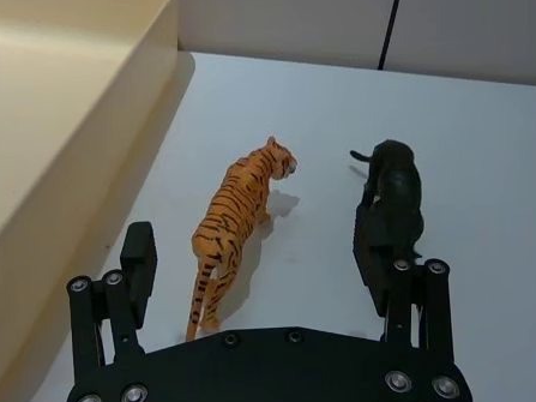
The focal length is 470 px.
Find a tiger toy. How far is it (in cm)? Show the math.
Location: (238, 203)
Opposite edges: (189, 313), (274, 140)
Size in the image = √((274 - 189)² + (313 - 140)²) = 193 px
Actual size ≈ 9.8 cm
Distance from the camera = focal length × actual size / size in the image = 470 × 9.8 / 193 = 23.9 cm
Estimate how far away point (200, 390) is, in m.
0.102
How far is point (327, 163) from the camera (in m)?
0.324
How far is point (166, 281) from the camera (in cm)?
24.7
